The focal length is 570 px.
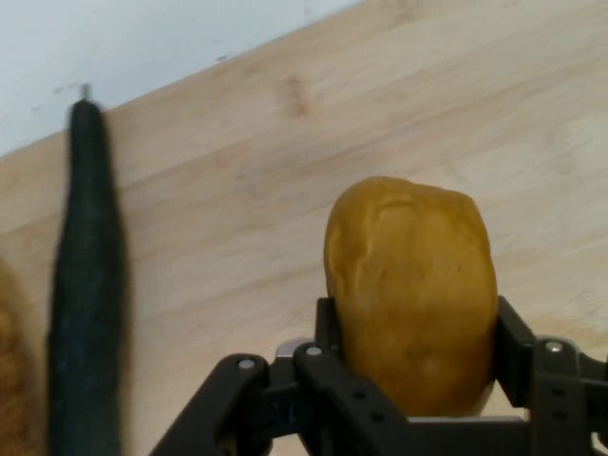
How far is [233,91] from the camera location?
0.316 meters

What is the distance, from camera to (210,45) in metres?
0.325

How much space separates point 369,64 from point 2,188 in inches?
9.00

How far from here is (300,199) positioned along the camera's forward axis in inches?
11.68

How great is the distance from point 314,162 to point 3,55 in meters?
0.216

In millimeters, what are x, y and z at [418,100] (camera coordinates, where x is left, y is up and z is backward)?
(-57, 63, -287)

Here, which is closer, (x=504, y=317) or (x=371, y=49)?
(x=504, y=317)

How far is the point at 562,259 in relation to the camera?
0.859 feet

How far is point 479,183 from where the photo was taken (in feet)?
0.901

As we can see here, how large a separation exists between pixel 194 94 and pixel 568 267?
21.2cm

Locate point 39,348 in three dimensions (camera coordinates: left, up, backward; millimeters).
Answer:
(152, -69, -332)

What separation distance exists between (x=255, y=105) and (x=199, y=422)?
0.227m

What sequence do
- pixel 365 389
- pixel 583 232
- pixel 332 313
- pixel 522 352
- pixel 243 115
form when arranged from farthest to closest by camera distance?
pixel 243 115, pixel 583 232, pixel 332 313, pixel 522 352, pixel 365 389

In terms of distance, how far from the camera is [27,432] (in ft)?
1.031

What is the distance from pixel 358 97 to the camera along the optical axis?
295 millimetres

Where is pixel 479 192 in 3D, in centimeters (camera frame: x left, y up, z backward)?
(-8.3, 1.7, -27.4)

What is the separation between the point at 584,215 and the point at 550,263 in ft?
0.087

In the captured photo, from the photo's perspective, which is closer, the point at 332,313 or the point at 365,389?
the point at 365,389

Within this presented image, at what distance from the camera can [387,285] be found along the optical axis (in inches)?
6.10

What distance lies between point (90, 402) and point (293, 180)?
15.1 cm

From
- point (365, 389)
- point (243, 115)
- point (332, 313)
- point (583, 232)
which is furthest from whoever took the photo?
point (243, 115)

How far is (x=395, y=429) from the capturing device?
0.320 feet

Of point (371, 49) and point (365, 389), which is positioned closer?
point (365, 389)
